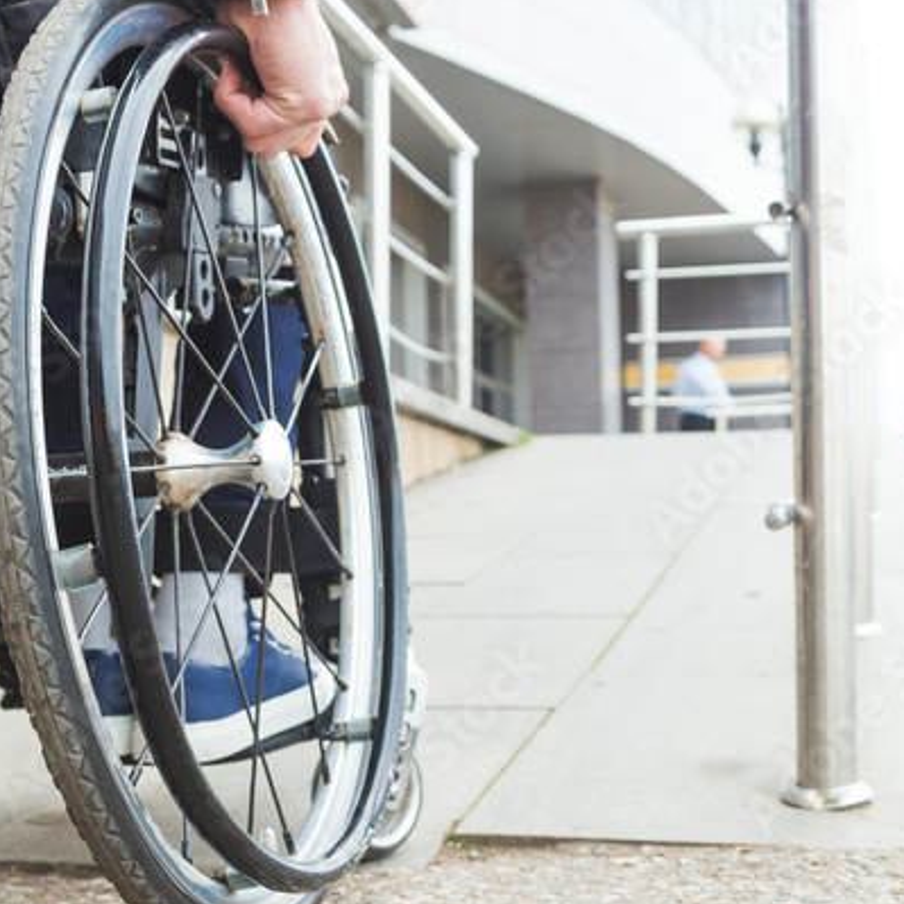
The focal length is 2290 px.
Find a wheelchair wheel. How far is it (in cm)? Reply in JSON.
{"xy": [143, 390], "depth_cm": 154.9}
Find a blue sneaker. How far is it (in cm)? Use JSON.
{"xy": [259, 683], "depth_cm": 159.6}
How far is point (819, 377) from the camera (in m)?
2.002
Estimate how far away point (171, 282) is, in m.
1.647
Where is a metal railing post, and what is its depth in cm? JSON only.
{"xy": [814, 304], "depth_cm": 201.1}
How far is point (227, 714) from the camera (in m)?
1.656
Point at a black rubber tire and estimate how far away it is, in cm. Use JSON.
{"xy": [26, 476], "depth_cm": 131.0}
